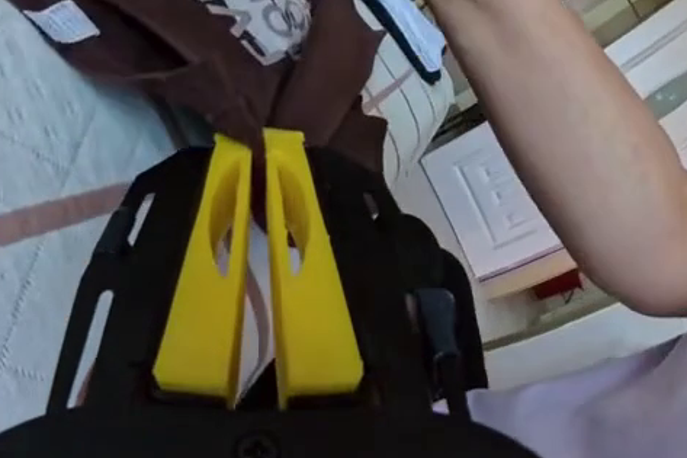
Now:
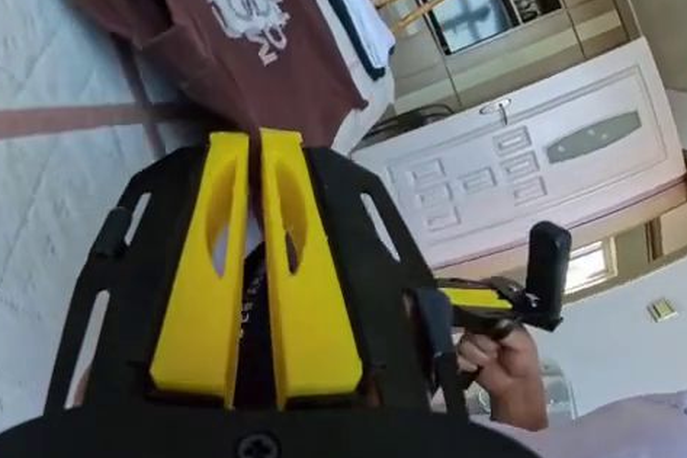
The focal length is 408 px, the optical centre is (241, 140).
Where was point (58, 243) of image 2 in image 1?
hidden
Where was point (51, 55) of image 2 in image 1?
[93, 137]
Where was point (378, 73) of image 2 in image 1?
[434, 76]
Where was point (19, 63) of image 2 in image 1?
[62, 151]
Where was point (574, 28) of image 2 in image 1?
out of view
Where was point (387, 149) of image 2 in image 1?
[454, 149]
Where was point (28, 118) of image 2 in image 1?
[79, 204]
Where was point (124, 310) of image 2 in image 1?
on the gripper
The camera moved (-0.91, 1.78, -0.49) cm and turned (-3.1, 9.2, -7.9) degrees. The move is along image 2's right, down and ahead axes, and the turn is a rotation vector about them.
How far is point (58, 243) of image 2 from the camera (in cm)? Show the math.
Match in image 1: hidden, so can't triangulate
Depth by eye: about 16.5 cm
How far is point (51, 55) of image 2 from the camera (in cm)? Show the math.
Match in image 1: (93, 137)
Lens distortion: too large to triangulate
Depth by eye: about 19.2 cm
